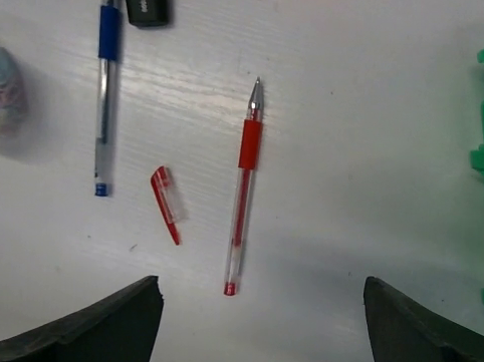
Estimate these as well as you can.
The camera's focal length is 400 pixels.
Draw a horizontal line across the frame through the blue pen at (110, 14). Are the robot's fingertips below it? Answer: yes
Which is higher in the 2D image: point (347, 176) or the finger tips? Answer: point (347, 176)
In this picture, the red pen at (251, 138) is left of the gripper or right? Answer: left
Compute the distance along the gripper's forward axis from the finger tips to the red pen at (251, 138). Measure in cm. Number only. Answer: 11.7
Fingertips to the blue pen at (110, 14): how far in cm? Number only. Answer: 19.3
